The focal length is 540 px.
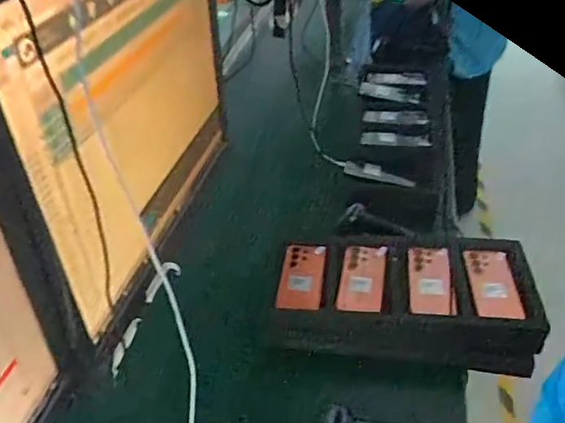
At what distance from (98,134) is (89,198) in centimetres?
5.0

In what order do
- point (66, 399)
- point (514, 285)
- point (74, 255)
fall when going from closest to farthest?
1. point (74, 255)
2. point (66, 399)
3. point (514, 285)

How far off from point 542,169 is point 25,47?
6.000 ft

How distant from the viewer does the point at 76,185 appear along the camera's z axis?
38.3cm

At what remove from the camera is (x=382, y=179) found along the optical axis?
3.778 feet

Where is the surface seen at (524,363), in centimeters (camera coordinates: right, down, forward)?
(39.3, 24.7, 87.0)

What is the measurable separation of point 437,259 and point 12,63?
2.552 ft

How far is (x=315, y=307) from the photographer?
36.37 inches

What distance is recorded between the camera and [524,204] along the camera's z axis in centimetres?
186.4

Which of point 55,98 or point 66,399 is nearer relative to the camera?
point 55,98

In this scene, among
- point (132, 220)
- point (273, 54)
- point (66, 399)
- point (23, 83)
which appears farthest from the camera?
point (273, 54)

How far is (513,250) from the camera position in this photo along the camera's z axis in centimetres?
92.3

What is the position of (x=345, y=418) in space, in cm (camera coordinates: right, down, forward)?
(9.2, 30.2, 78.1)

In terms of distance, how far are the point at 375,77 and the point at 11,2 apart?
3.899 feet

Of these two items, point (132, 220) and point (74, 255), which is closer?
point (74, 255)

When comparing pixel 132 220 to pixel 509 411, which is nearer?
pixel 132 220

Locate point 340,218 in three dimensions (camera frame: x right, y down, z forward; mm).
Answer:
(125, 15, 1146)

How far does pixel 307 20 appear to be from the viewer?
1.054 meters

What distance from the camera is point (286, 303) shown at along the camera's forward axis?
0.929m

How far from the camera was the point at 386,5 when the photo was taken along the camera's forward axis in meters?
1.302

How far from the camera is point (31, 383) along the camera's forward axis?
0.381 m

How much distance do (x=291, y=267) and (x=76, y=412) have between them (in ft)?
1.417

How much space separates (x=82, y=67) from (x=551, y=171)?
1797mm
